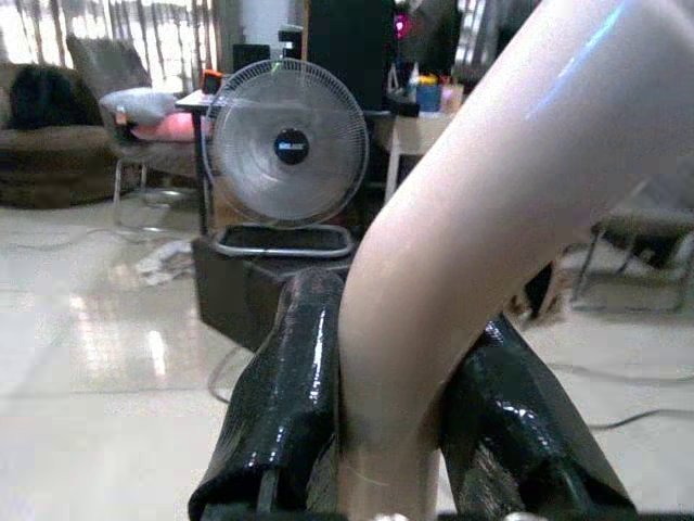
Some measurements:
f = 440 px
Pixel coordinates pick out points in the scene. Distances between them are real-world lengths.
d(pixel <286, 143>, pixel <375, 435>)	109.1 centimetres.
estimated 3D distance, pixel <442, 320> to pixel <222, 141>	111.7 centimetres.
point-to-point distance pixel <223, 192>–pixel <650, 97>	112.6 centimetres.
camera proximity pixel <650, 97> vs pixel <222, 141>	Pixel <650, 97>.
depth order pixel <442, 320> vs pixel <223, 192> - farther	Pixel <223, 192>.
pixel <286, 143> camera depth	110.3 centimetres.
